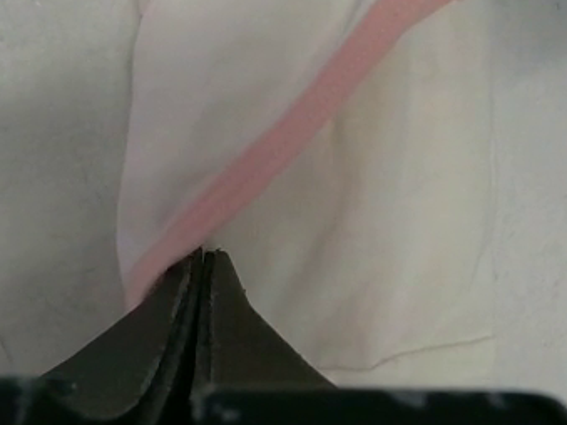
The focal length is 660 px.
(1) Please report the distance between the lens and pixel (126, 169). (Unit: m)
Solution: 0.144m
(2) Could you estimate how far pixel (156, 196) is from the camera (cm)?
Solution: 14.3cm
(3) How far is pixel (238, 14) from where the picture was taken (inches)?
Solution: 5.4in
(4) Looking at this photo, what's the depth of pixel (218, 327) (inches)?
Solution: 3.8in
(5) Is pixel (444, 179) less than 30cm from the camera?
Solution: Yes
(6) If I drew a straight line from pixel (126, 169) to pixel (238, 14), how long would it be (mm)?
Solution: 42mm
